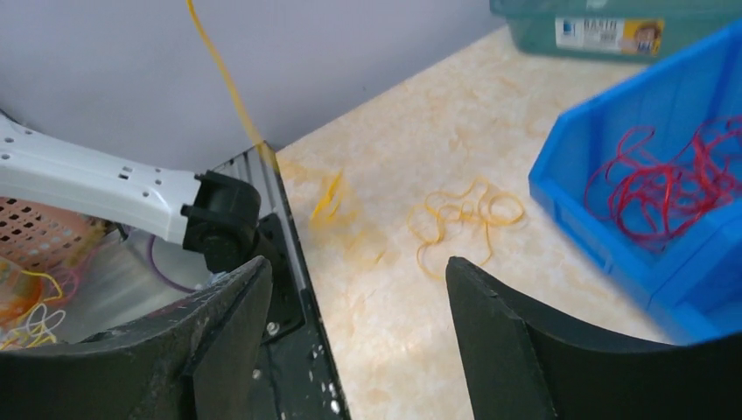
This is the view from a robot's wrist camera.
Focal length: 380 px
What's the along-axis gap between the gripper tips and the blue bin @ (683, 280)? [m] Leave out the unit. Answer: 0.045
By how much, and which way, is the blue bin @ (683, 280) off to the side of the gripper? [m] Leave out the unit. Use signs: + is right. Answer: 0.212
